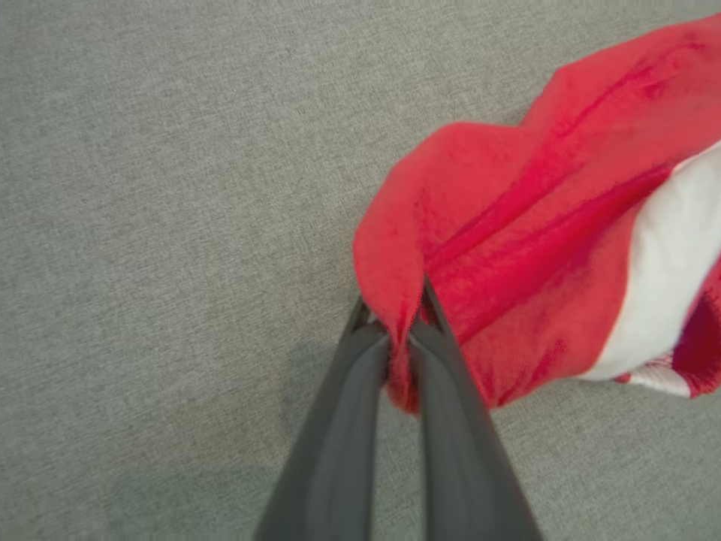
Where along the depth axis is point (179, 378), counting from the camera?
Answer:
I'd estimate 14 centimeters.
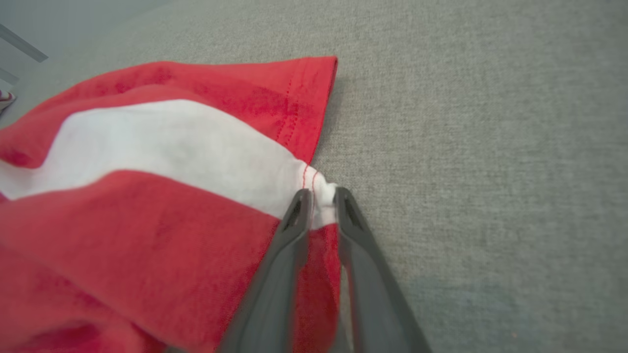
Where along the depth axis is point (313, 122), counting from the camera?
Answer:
I'd estimate 11 centimeters.
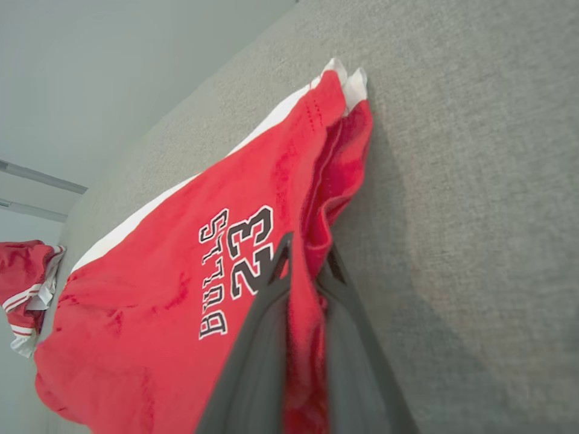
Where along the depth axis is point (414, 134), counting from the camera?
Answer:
I'd estimate 11 centimeters.
